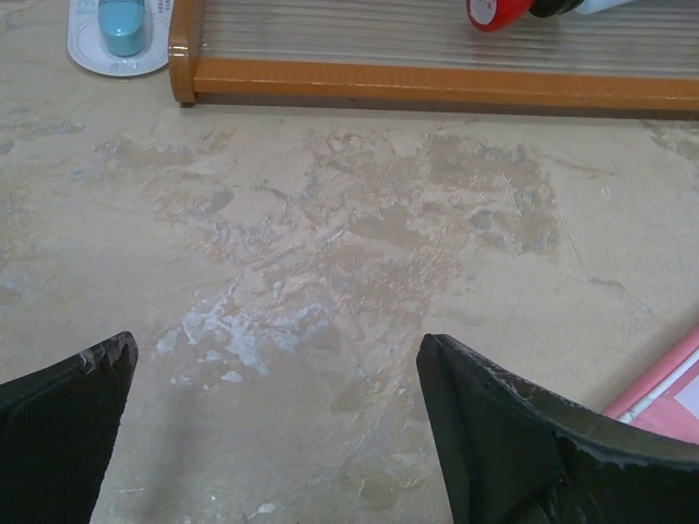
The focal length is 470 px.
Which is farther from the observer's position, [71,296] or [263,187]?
[263,187]

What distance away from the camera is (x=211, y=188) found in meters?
0.242

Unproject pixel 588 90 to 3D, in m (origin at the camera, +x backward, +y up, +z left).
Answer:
(-0.295, 0.104, -0.143)

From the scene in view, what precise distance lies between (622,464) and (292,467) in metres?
0.139

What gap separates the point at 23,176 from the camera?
227 millimetres

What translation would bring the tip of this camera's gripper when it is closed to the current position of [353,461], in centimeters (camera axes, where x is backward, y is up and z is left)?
(-3.8, -5.2, -2.1)

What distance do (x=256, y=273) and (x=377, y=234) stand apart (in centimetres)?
6.6

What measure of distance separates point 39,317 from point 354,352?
5.44 inches

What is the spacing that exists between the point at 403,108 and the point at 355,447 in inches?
7.88

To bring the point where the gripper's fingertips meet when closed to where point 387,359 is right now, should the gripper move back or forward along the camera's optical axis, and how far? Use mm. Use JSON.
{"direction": "forward", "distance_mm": 62}

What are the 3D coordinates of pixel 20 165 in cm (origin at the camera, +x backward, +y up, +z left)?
(-23.0, 5.1, 17.2)

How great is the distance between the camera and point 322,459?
0.601 feet

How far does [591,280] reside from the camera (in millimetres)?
249

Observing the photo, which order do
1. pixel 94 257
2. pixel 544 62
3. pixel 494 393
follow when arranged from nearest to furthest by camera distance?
pixel 494 393 < pixel 94 257 < pixel 544 62

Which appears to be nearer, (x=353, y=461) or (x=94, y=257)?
(x=353, y=461)

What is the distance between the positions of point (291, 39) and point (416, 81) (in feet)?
0.311

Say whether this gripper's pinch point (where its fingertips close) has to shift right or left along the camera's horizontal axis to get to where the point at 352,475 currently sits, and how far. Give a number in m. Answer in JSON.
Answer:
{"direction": "right", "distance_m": 0.021}

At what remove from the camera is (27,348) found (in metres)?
0.185

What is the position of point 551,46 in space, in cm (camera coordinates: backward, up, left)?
(-34.3, 15.3, -14.2)

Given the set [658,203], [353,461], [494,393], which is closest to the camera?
[494,393]

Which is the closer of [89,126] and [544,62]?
[89,126]

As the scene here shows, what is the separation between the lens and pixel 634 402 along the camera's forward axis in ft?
0.679

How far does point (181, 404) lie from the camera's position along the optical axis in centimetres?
18.5

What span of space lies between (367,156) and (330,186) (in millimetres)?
32

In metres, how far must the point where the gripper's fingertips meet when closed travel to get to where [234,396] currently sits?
0.059

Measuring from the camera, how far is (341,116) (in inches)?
11.13

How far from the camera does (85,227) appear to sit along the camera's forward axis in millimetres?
218
